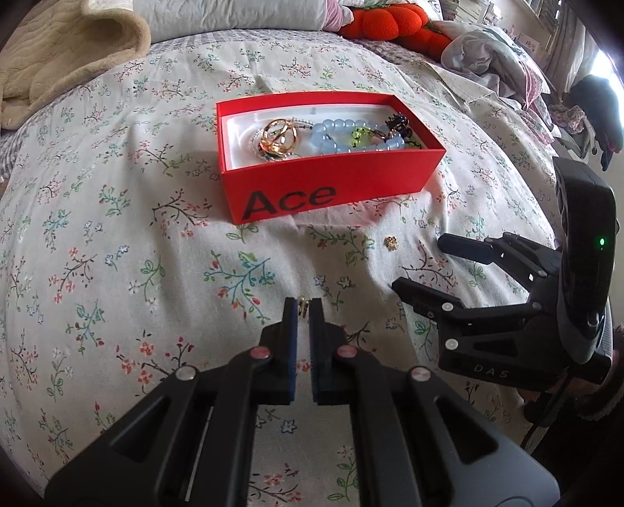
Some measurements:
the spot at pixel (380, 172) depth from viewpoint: 171 mm
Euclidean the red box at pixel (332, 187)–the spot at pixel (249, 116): 99 mm
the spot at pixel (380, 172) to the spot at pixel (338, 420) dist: 174 mm
